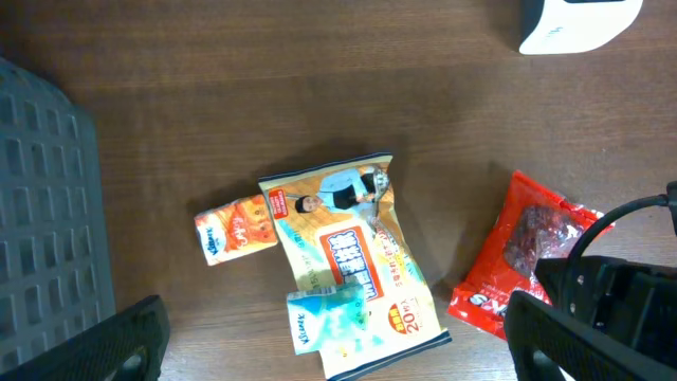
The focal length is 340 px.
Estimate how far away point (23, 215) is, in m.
0.25
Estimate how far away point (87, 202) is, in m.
0.34
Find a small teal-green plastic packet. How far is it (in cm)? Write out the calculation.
Position in the image: (328, 310)
Edges: (290, 324), (367, 312)
Size in pixels = √((367 - 290)² + (324 - 312)²) = 78 px
Actual size ≈ 7.3 cm
Depth = focal length × actual size / size in pixels = 340 × 7.3 / 78 = 31.8 cm
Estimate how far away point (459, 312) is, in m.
0.35
